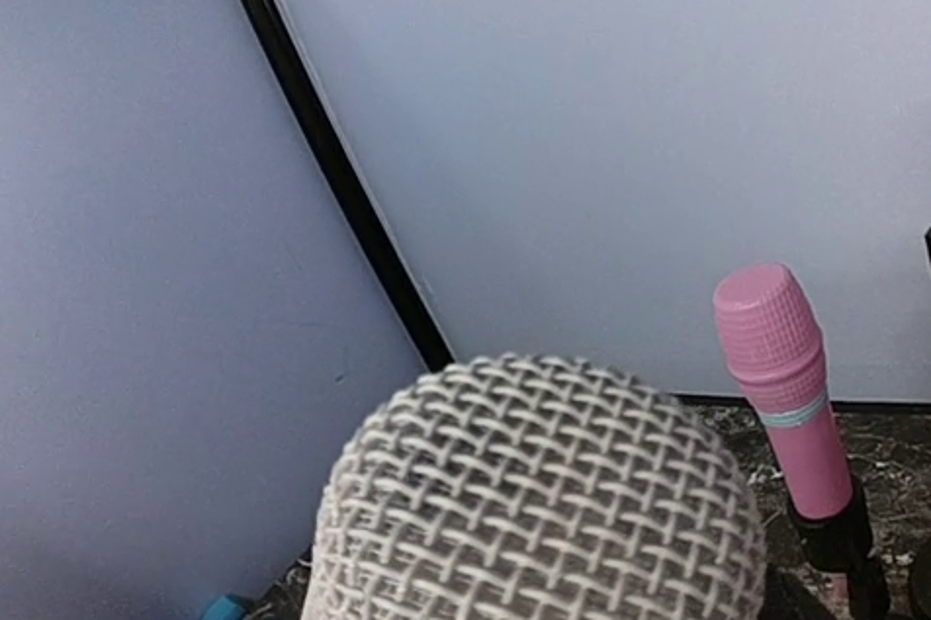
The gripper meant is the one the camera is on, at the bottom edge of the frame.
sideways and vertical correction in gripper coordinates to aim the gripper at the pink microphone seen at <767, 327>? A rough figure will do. Shift 8 cm right and 5 cm down.
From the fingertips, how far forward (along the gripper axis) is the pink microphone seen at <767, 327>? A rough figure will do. Approximately 17 cm.
